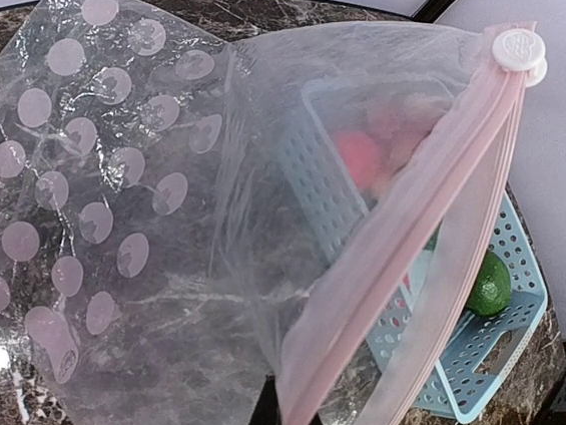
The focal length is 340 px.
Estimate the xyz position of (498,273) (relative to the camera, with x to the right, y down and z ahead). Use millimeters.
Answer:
(224, 64, 306)

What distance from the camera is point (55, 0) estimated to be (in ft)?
0.900

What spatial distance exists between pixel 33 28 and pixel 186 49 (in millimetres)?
172

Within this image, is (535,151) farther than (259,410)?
Yes

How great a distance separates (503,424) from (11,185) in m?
0.588

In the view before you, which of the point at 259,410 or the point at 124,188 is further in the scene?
the point at 124,188

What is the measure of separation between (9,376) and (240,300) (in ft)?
0.619

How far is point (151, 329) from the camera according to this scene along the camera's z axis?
22.4cm

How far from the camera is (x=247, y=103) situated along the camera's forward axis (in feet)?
1.059

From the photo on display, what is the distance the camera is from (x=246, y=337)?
250 mm

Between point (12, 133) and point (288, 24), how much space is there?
0.345 meters

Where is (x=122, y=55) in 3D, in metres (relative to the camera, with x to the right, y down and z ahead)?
(-0.155, -0.152, 0.285)

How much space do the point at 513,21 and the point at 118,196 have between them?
0.670m

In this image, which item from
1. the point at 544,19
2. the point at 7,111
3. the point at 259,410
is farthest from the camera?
the point at 544,19

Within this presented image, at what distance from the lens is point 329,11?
45.2 cm

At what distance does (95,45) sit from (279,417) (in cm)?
34.7

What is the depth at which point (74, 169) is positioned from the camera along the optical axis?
235 millimetres

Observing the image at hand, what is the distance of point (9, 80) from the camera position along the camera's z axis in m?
0.229

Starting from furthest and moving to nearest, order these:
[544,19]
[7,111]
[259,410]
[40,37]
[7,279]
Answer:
[544,19], [40,37], [7,111], [7,279], [259,410]

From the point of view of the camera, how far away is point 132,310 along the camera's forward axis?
22.3 centimetres

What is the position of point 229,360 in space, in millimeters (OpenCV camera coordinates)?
(-39, 110, 239)

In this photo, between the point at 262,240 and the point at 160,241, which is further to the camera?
the point at 262,240

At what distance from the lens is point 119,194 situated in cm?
24.6
